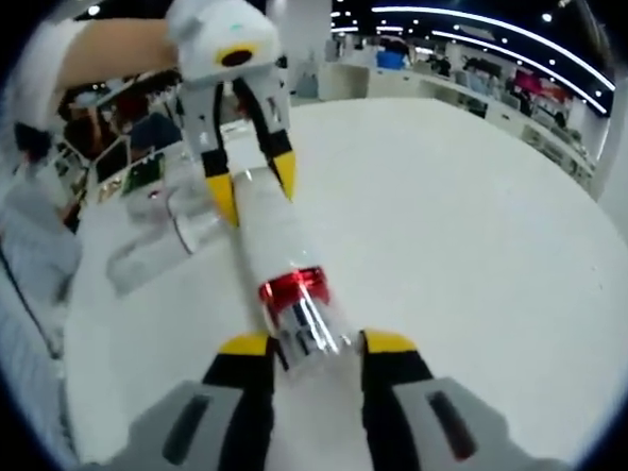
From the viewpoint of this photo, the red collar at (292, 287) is 11.3cm away.
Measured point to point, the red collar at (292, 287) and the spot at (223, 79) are 16.4cm apart.
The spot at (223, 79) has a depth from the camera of 13.3cm.
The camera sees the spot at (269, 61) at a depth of 13.0cm.
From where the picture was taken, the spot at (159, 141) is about 117.1cm away.
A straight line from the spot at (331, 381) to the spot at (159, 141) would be 168.5cm long.
